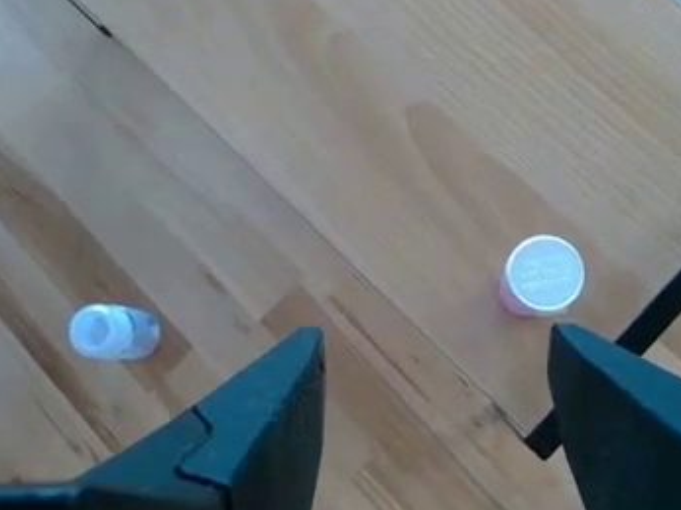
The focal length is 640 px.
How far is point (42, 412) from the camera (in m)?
0.435
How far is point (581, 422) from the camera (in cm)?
9.1
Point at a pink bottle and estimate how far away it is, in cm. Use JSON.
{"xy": [542, 278], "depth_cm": 22.0}
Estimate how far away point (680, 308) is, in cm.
25.3
